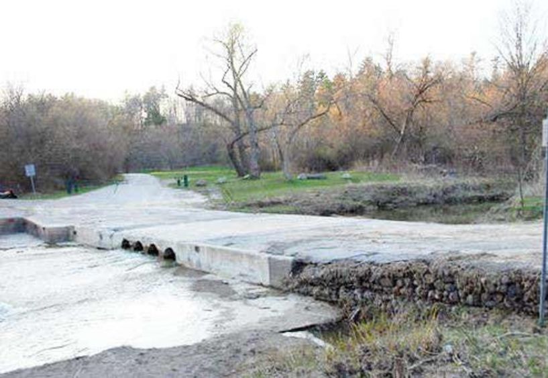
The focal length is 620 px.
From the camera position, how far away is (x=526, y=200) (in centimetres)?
1964

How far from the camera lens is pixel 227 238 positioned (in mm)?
12414

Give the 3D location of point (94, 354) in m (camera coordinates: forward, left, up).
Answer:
(6.75, 1.97, -1.81)

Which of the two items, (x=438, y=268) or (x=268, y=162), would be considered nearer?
(x=438, y=268)

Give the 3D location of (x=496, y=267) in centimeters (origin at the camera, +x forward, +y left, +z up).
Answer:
(699, -252, -89)

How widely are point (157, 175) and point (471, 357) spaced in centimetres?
5915

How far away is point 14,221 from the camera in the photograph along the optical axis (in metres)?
23.5

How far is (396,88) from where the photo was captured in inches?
1724

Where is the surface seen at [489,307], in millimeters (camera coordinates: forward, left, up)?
(6691, -2349, -1284)

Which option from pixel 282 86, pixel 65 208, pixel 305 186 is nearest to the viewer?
pixel 65 208

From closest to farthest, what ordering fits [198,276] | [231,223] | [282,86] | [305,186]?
[198,276]
[231,223]
[305,186]
[282,86]

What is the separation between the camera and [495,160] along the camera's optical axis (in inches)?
1180

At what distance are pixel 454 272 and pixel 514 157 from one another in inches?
856

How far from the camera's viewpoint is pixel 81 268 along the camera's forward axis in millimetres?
13117

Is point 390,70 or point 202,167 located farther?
point 202,167

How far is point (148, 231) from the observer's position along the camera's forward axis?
49.7 ft

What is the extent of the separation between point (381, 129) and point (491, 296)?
38.6 m

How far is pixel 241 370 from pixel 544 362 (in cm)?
269

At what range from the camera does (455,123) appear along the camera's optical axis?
125ft

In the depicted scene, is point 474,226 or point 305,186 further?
point 305,186

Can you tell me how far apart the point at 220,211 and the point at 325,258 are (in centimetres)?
1252

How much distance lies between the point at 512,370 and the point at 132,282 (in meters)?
7.99

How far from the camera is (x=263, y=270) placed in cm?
1005
